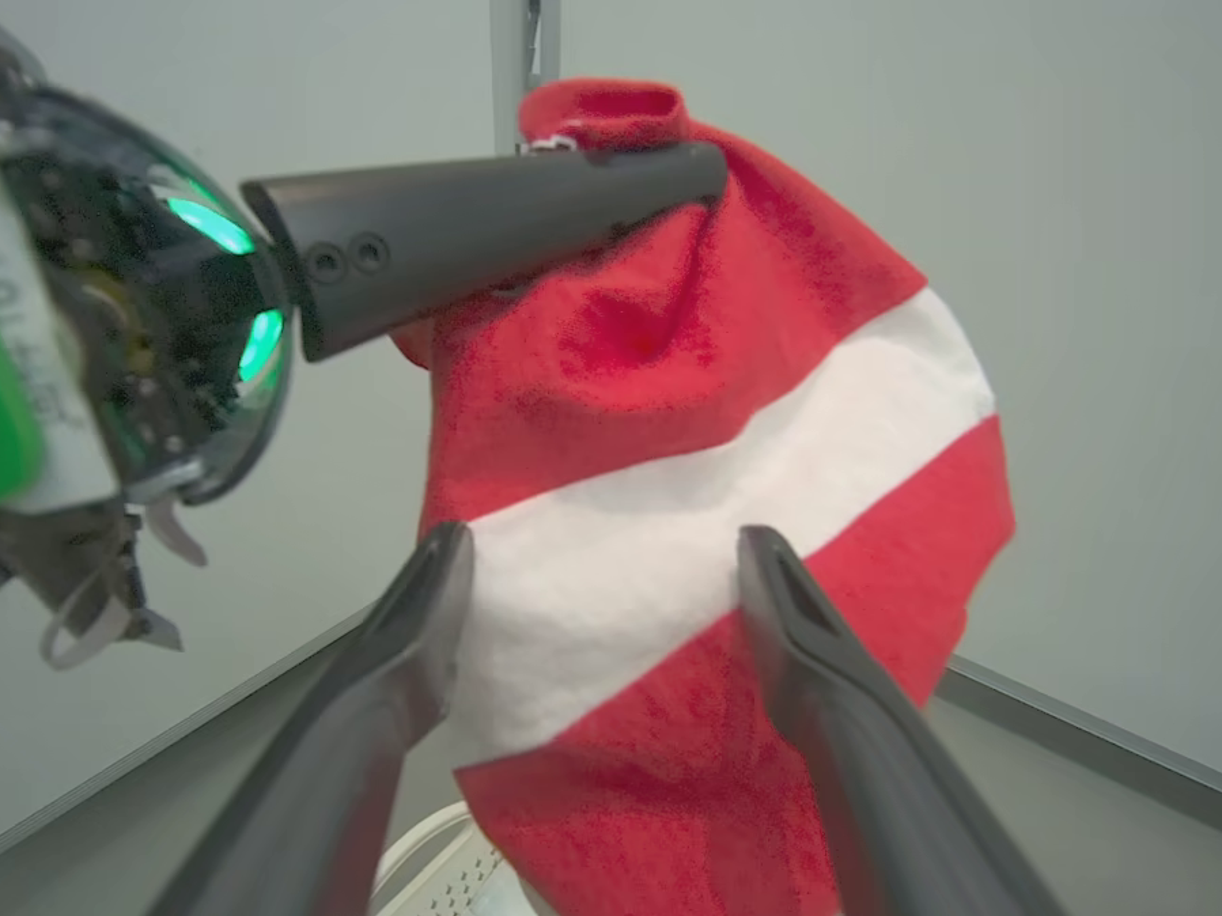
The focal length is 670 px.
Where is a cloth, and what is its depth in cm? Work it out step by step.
Position in the image: (722, 382)
Edges: (508, 858), (817, 189)
Apparent size = √((817 - 508)² + (858 - 189)²) = 737 px
Physical size ≈ 14.0 cm
Distance from the camera = focal length × physical size / apparent size = 670 × 14.0 / 737 = 12.7 cm
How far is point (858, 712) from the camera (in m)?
0.072
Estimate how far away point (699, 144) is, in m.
0.126
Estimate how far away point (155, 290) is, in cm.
7.0
